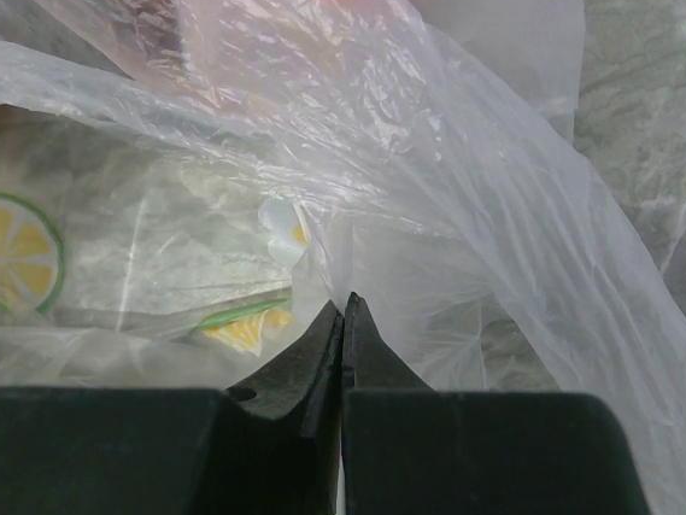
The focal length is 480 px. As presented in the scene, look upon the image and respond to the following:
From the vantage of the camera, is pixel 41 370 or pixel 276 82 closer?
pixel 276 82

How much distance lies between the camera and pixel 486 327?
0.668ft

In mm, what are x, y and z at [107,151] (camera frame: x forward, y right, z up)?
(229, -112, 51)

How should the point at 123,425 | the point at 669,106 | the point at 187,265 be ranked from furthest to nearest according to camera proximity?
the point at 187,265
the point at 669,106
the point at 123,425

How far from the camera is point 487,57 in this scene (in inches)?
7.52

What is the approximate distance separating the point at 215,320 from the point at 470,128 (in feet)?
0.474

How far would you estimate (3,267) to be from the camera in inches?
9.75

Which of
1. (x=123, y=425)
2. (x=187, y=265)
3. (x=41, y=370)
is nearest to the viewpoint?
(x=123, y=425)

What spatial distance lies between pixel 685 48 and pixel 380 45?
0.120 m

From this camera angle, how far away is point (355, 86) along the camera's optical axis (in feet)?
0.634

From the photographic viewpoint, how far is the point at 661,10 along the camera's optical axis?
0.178 metres

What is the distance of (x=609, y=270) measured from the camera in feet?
0.622

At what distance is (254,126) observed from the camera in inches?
7.62

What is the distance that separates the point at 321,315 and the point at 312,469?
66 mm

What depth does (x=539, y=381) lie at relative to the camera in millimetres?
203

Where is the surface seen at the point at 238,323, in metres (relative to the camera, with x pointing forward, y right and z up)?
(0.226, -0.049, -0.031)

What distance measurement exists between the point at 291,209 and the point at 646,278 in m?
0.153

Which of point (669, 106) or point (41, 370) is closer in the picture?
point (669, 106)

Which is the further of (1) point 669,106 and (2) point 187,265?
(2) point 187,265

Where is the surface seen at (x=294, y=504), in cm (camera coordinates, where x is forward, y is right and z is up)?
(6.2, -0.6, -3.2)

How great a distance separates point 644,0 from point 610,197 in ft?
0.255

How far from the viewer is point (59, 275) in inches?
9.53
